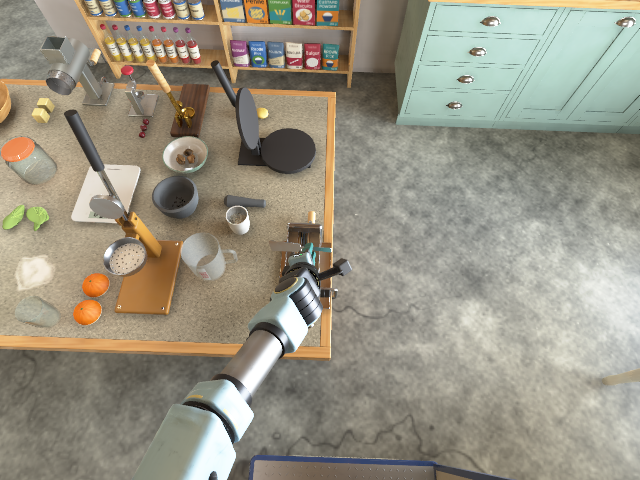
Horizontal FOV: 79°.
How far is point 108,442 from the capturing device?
1.744 meters

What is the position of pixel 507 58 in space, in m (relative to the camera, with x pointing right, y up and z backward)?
(1.025, 0.993, -2.128)

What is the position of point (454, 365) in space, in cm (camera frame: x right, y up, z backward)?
(66.7, -62.2, -192.9)

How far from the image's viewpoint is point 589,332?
2.019 metres

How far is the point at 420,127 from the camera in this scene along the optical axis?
2.633m

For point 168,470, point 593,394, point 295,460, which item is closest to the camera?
point 168,470

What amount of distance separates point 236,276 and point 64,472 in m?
1.360

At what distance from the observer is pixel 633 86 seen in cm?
227.6

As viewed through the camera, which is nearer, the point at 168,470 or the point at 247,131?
the point at 168,470

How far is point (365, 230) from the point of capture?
2264 millimetres

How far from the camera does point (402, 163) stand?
2.491 m

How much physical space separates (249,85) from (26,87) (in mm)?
1531

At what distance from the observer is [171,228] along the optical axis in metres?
1.215

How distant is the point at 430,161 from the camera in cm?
250.4

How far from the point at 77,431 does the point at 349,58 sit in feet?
8.587

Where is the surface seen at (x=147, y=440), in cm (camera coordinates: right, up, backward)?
(-77.6, -90.2, -175.1)

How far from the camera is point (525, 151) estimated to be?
8.393 ft

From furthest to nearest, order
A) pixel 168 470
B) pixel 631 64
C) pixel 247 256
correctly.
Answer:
1. pixel 631 64
2. pixel 247 256
3. pixel 168 470

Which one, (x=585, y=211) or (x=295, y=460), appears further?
(x=585, y=211)

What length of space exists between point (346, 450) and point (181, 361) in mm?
887

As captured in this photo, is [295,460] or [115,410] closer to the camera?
[295,460]

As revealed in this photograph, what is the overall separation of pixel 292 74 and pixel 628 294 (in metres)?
2.513

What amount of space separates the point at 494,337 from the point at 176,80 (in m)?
2.648
